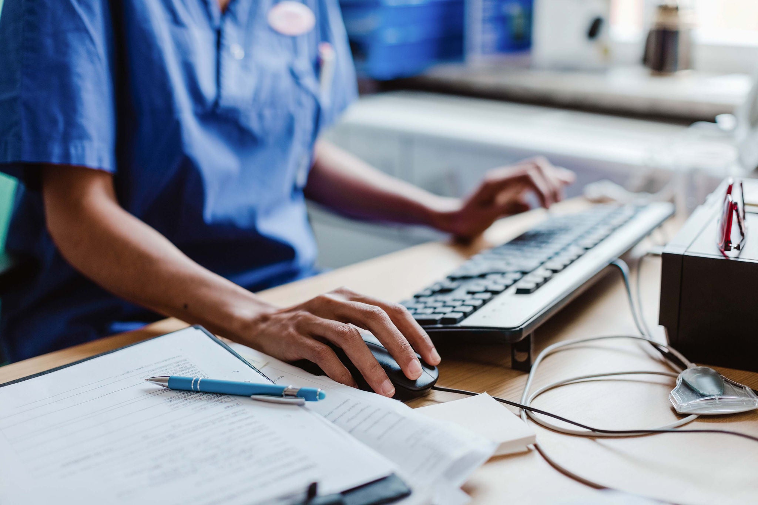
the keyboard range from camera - 1.064 m.
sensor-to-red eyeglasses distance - 0.948 m.
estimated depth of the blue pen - 0.840 m.
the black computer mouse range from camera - 0.891 m.
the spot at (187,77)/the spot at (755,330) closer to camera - The spot at (755,330).
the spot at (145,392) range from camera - 0.854 m.
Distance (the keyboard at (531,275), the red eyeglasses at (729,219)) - 0.203 m.
